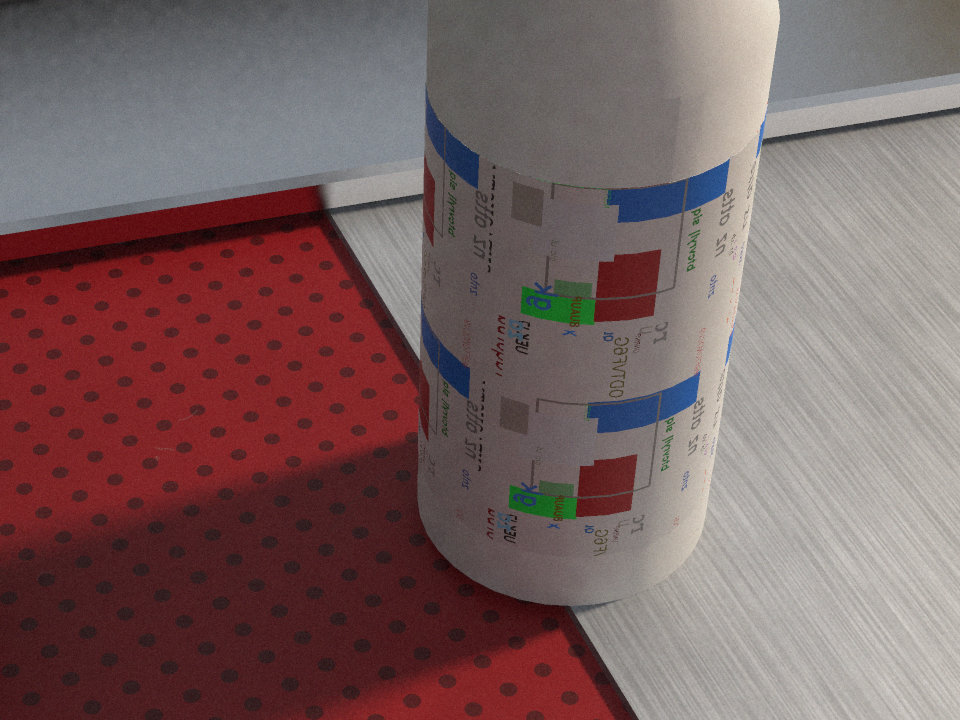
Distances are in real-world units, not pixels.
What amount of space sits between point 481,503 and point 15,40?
0.714ft

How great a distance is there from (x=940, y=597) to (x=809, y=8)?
8.16 inches

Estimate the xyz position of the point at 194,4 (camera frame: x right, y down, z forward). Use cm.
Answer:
(-7.8, -9.7, 59.5)

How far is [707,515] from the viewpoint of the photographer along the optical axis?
0.474 meters

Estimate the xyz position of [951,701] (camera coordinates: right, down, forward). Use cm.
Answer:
(9.5, 6.9, 43.8)

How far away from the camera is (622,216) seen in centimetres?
38.4

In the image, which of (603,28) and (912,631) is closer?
(603,28)

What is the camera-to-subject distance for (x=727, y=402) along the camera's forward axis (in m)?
0.501

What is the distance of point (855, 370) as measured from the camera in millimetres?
511

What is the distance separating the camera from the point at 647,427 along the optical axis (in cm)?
42.2

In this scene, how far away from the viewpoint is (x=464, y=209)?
0.397 meters

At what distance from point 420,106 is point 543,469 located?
16.4cm

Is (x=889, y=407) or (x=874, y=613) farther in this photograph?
(x=889, y=407)

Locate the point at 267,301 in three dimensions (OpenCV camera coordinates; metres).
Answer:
(-0.051, -0.014, 0.526)

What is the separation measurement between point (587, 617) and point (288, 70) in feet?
0.631

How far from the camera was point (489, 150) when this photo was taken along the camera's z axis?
1.257 feet

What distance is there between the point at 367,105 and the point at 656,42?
206 mm

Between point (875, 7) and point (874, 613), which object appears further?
point (875, 7)

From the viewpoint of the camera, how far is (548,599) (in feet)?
1.484

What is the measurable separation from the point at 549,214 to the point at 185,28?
0.230m

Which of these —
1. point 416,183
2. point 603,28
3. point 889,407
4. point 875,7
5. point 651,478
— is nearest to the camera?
point 603,28

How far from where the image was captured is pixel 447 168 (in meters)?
0.396

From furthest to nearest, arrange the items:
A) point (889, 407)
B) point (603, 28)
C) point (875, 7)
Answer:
point (875, 7) → point (889, 407) → point (603, 28)
